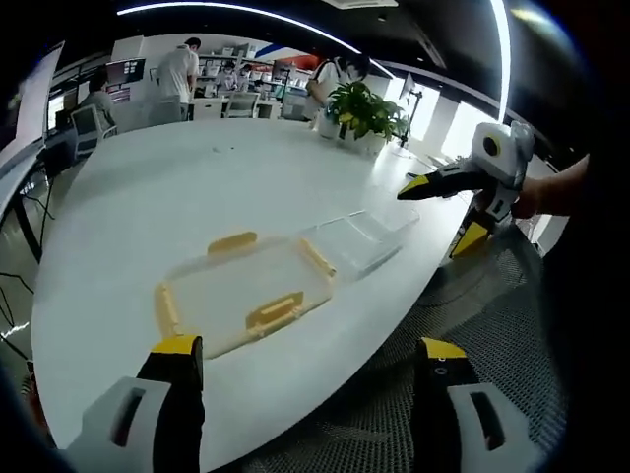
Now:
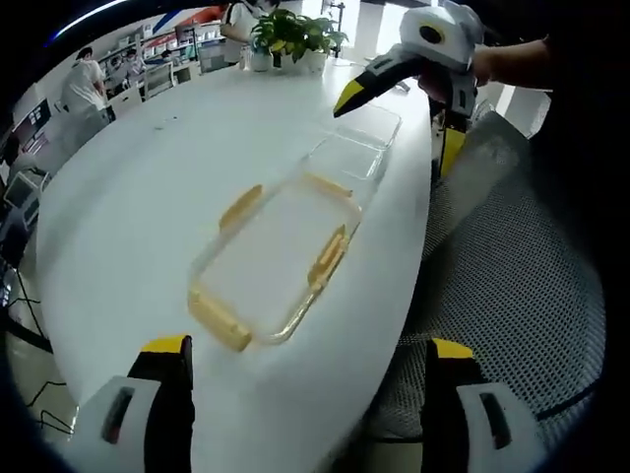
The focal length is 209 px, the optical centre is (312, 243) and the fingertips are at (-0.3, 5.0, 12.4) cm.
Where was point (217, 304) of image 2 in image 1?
[173, 304]
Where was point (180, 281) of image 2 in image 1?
[157, 274]
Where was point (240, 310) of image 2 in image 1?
[186, 318]
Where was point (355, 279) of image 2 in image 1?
[294, 344]
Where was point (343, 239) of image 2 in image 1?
[297, 306]
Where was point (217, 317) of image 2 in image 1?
[167, 312]
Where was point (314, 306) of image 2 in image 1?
[246, 347]
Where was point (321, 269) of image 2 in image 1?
[261, 319]
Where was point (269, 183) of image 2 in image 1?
[268, 237]
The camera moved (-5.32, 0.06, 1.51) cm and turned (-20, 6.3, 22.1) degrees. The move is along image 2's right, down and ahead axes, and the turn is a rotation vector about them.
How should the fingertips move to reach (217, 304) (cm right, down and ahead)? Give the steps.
In image 1: (173, 304)
Lens distortion: too large to triangulate
Estimated depth ≈ 14.7 cm
Right of the camera ≈ -7.5 cm
Down from the camera ≈ 4.8 cm
From the fingertips = (right, down, depth) - fingertips = (-7.5, 4.8, 14.7) - (-0.3, 5.0, 12.4) = (-7.2, -0.2, 2.3) cm
Between the fingers? no
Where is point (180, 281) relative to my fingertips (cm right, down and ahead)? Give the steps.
In image 1: (157, 274)
Lens distortion: too large to triangulate
Estimated depth ≈ 16.7 cm
Right of the camera ≈ -12.5 cm
Down from the camera ≈ 3.6 cm
From the fingertips = (right, down, depth) - fingertips = (-12.5, 3.6, 16.7) - (-0.3, 5.0, 12.4) = (-12.2, -1.4, 4.3) cm
Between the fingers? no
